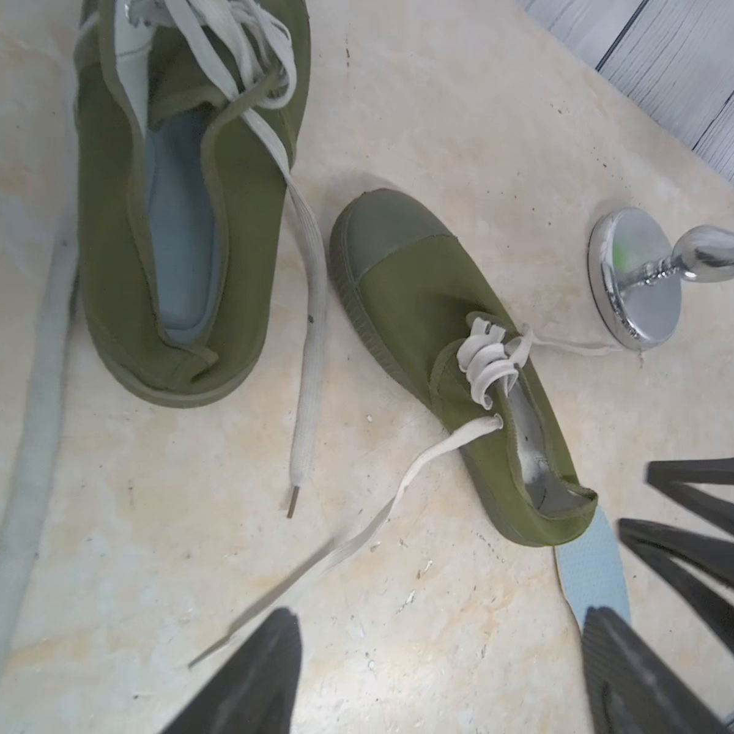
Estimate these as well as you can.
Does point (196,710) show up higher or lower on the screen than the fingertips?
Lower
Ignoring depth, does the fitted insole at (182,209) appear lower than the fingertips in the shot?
No
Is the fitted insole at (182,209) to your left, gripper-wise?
Yes
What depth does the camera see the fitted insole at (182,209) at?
17.8 cm
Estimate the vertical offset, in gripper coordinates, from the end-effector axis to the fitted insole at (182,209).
7.2 cm up
